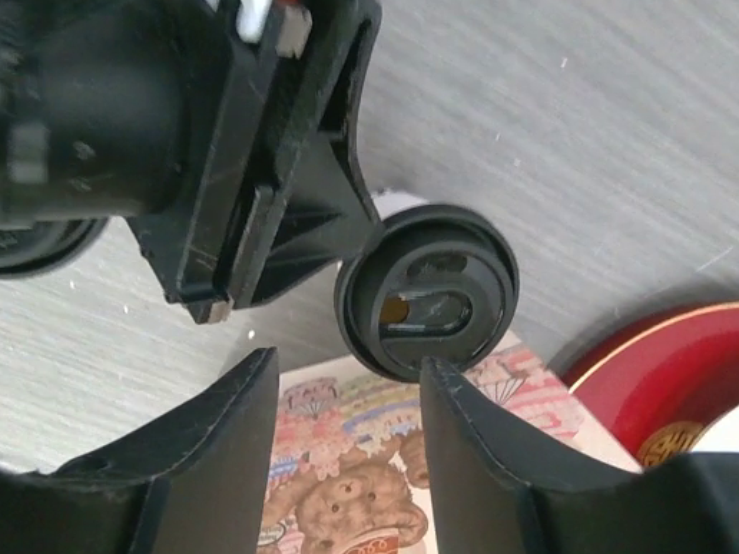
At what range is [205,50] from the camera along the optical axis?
126 mm

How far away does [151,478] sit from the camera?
0.06m

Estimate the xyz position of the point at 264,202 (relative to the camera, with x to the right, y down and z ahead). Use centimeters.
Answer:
(-2.9, -2.0, 15.3)

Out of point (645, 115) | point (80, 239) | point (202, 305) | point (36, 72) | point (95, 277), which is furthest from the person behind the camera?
point (645, 115)

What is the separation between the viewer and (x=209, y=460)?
0.08m

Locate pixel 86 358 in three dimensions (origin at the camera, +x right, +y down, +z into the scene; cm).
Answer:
(-18.5, 5.3, 35.8)

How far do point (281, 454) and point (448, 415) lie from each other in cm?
22.8

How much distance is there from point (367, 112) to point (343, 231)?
0.15 meters

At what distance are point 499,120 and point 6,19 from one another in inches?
11.49

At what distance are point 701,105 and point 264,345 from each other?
1.082 feet

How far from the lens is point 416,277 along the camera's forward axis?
0.795 feet

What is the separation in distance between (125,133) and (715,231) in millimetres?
416

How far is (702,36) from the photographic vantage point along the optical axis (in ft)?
1.18

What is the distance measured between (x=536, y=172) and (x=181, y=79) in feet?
0.93

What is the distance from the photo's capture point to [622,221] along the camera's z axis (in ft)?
1.29

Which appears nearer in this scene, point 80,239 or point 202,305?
point 202,305

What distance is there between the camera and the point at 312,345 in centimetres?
38.4

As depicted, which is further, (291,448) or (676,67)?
(676,67)

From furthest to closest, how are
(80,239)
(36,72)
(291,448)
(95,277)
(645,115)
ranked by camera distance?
(645,115) → (95,277) → (291,448) → (80,239) → (36,72)

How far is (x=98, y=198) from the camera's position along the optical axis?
0.13 metres

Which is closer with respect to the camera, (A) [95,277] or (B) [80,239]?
(B) [80,239]

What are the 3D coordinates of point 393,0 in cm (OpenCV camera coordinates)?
(1.3, -15.5, 32.1)

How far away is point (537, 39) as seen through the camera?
0.34 metres
